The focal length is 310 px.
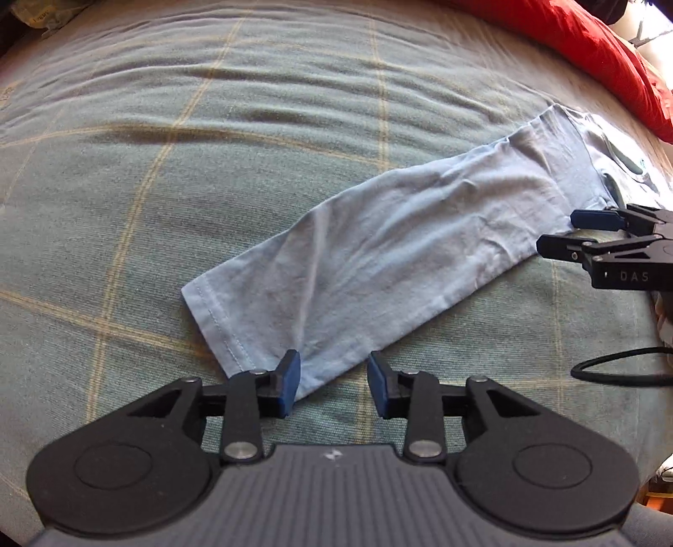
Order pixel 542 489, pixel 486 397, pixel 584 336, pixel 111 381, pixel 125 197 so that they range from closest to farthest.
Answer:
pixel 542 489 → pixel 486 397 → pixel 111 381 → pixel 125 197 → pixel 584 336

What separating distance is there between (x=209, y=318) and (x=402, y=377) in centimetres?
10.4

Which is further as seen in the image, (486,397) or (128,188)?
(128,188)

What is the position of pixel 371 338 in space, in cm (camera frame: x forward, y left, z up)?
(17.7, -2.2, -3.0)

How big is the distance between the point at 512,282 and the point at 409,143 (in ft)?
0.446

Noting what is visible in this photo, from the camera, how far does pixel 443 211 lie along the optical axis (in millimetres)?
214

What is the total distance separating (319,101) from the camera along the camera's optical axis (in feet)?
0.760

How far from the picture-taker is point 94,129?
18.0cm

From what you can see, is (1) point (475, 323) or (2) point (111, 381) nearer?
(2) point (111, 381)

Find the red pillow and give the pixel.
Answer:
[610, 55]

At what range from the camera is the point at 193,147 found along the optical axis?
19.5 cm

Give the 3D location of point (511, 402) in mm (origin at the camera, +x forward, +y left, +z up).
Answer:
(79, -53, -35)

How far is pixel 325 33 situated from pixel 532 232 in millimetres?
306

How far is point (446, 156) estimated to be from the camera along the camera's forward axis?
235mm

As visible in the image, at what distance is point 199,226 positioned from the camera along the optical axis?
18.0 centimetres

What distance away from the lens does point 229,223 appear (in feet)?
0.606

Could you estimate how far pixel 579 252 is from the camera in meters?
0.173

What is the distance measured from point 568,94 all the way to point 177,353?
65.0cm
